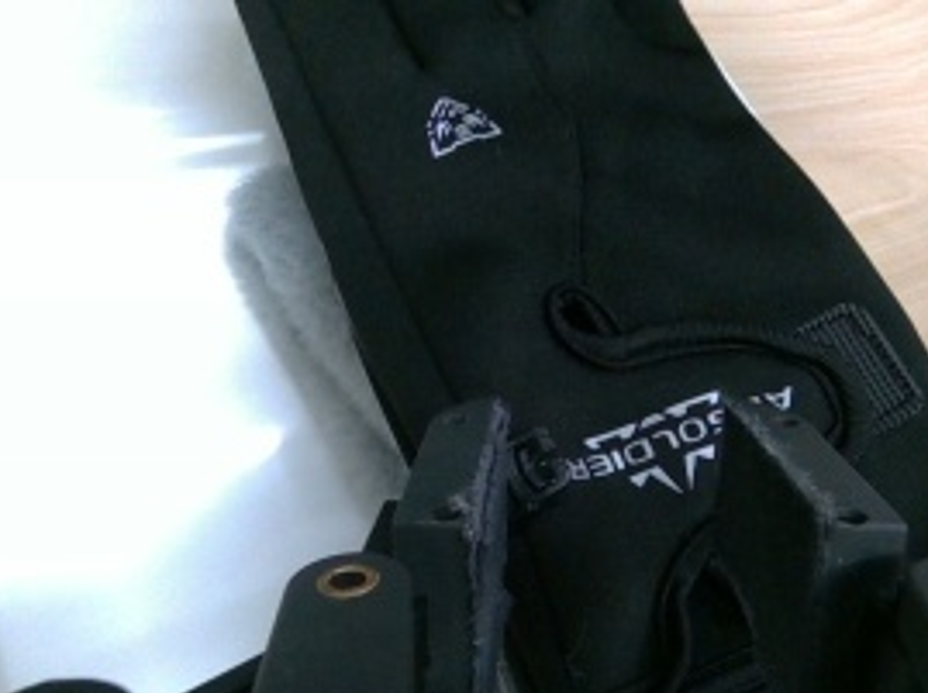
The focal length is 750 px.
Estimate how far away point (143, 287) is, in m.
0.211
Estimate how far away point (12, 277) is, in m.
0.198
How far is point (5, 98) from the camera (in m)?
0.206
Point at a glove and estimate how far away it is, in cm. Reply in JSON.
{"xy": [601, 267], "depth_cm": 14.4}
